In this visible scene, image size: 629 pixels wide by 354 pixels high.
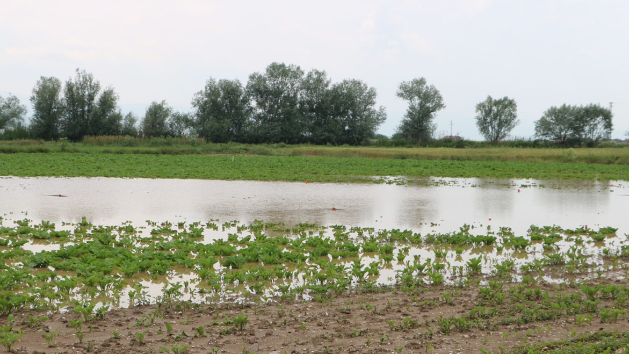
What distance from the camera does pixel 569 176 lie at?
3463 centimetres

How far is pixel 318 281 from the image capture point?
29.6 feet

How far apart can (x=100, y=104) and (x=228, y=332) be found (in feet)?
259

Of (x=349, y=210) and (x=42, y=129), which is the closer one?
(x=349, y=210)

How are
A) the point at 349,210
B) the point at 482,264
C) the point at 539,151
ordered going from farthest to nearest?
the point at 539,151 → the point at 349,210 → the point at 482,264

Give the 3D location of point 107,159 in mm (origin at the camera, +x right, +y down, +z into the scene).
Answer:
(-16650, -1420, 41714)

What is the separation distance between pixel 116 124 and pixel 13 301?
7602cm

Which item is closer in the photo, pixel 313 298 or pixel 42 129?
pixel 313 298

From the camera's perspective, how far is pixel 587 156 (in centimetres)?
5058

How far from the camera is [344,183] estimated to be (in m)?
27.4

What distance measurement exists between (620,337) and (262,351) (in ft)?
12.8

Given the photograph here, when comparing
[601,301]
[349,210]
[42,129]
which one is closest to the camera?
[601,301]

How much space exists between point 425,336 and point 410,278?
240 centimetres

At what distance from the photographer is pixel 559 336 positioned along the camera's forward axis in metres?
6.15

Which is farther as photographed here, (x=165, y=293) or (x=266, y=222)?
(x=266, y=222)

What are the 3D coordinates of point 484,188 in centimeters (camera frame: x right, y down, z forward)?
(844, 59, 2591)

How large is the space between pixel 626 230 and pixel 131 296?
13183 mm

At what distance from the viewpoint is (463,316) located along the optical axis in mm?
6913

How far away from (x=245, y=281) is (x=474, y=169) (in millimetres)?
32315

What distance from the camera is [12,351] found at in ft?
18.3

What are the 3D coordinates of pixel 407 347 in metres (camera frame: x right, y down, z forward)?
(1.04, 1.92, 5.85)

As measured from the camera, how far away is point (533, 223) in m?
15.5

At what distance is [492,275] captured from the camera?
9458mm
